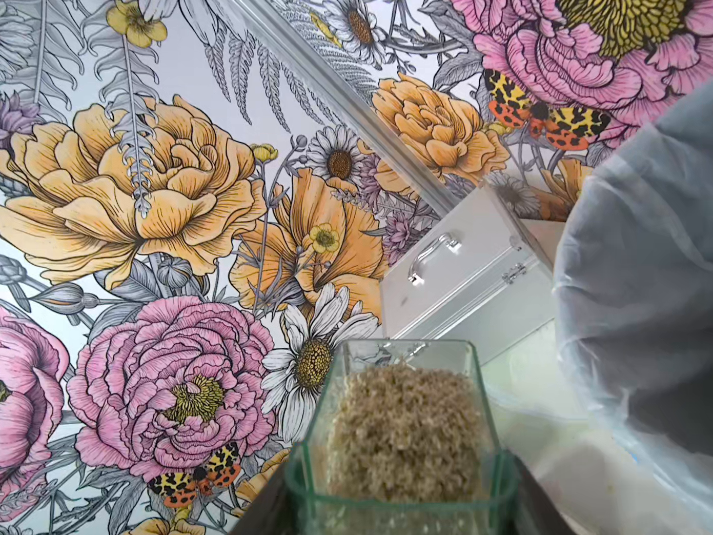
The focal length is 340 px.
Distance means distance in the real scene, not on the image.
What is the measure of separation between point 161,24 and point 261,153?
0.697ft

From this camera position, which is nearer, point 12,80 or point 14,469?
point 12,80

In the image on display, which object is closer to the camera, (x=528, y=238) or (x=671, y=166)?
(x=671, y=166)

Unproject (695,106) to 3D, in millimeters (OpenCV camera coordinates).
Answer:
(210, -93, 190)

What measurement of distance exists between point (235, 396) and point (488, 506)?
2.340ft

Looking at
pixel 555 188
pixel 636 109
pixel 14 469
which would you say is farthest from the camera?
pixel 14 469

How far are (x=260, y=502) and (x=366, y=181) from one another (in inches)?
26.97

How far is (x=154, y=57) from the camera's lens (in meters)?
0.58

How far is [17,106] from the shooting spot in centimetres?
53.8

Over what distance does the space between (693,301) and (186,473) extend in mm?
816

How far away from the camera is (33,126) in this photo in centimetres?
54.6

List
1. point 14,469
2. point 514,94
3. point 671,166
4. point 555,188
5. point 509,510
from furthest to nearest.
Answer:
point 14,469 → point 555,188 → point 514,94 → point 671,166 → point 509,510

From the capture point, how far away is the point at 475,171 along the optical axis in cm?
62.4

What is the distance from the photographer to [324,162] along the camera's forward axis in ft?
2.26

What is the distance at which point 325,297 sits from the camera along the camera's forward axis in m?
0.74

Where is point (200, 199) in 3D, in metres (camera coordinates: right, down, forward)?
(-0.261, -0.107, 0.628)

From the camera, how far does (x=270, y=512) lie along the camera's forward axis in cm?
7.3

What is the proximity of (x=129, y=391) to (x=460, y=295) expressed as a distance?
22.96 inches

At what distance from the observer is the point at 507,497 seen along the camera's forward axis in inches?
2.82

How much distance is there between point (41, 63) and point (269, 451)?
70.6 centimetres

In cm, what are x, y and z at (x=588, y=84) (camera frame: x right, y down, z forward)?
(24.1, -17.6, 33.2)

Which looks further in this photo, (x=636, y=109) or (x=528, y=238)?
(x=528, y=238)

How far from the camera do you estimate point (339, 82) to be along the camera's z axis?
2.106ft
